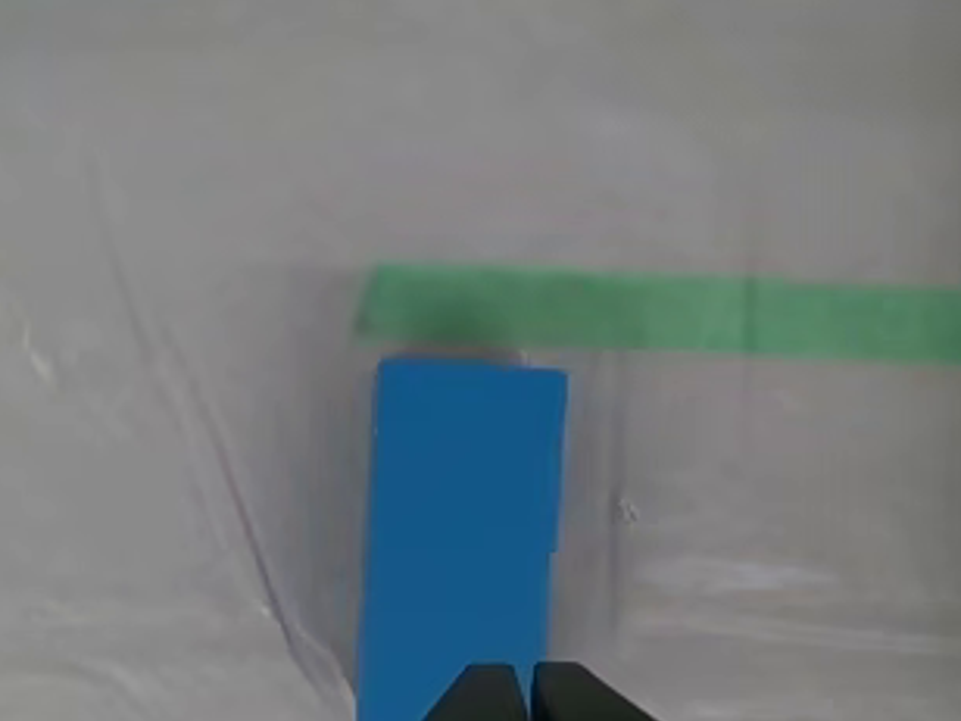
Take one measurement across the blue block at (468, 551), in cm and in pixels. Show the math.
Physical span: about 4.0 cm
Opposite edges: (366, 545), (553, 556)
Span in the image = sqrt((553 - 366)^2 + (556 - 545)^2) = 187 px
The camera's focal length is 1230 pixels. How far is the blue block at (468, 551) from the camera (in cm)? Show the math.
Distance = focal length * physical span / span in the image = 1230 * 4.0 / 187 = 26.3 cm
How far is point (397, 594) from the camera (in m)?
0.259
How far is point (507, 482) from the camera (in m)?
0.259
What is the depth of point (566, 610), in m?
0.299
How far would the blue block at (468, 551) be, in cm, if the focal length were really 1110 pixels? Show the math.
Distance = focal length * physical span / span in the image = 1110 * 4.0 / 187 = 23.7 cm
